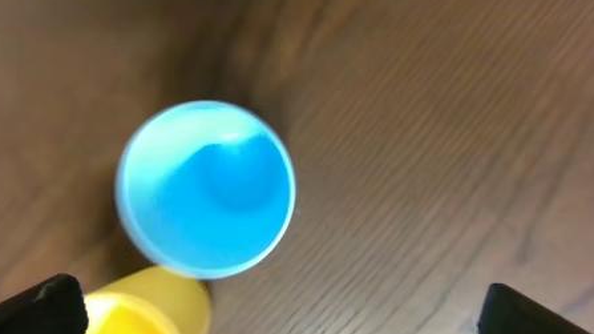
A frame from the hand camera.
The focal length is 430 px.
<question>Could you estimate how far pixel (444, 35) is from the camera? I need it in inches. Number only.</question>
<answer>9.9</answer>
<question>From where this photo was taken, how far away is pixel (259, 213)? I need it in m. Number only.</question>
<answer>0.258</answer>
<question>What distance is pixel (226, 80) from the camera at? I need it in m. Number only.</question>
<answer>0.259</answer>
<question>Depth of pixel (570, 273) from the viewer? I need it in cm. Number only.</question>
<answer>25.6</answer>
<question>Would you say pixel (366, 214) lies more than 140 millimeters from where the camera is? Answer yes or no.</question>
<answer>yes</answer>
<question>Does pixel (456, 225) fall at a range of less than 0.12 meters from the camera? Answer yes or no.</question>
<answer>no</answer>
